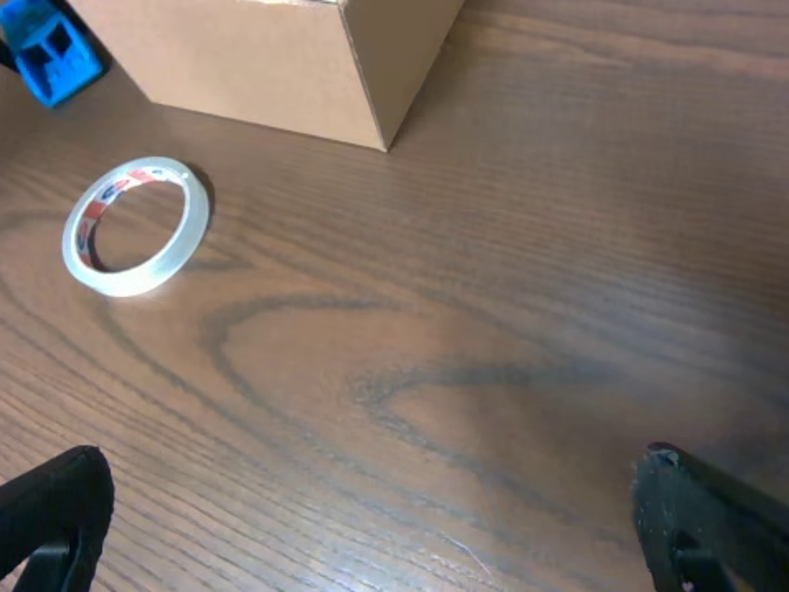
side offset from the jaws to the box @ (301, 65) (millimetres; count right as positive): -36
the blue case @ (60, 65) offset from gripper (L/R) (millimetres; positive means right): -241
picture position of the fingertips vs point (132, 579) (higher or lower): higher
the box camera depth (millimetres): 277
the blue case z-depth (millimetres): 410
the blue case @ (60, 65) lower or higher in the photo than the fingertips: higher
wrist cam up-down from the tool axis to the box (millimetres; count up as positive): 64
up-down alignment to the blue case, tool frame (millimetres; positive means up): 61
